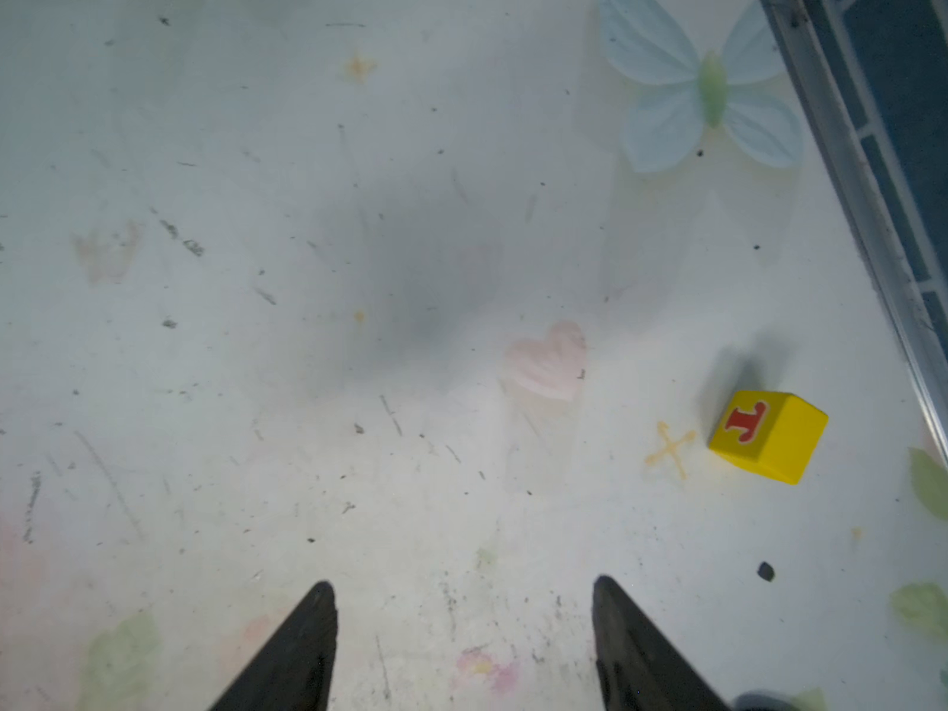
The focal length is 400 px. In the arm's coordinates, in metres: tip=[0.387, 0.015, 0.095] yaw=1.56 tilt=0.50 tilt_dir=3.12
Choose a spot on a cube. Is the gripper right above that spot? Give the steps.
Cube: pixel (770, 428)
Spot straight below the gripper: (452, 500)
Error right in the picture ≈ 0.125 m
Error up in the picture ≈ 0.032 m
Picture right, in the arm's axes = (cos(yaw), sin(yaw)) = (cos(1.56), sin(1.56)) = (0.011, 1.000)
Picture up, in the arm's axes = (-sin(yaw), cos(yaw)) = (-1.000, 0.011)
Move = error right × picture right + error up × picture up = 0.125 × (0.011, 1.000) + 0.032 × (-1.000, 0.011) = (-0.031, 0.125) m
Goal = tip + move = (0.387, 0.015) + (-0.031, 0.125) = (0.356, 0.140) m
Length of the move = √((-0.031)² + 0.125²) = 0.129 m
Lined up (within 0.02 m)? 0.129 ≥ 0.02, so no
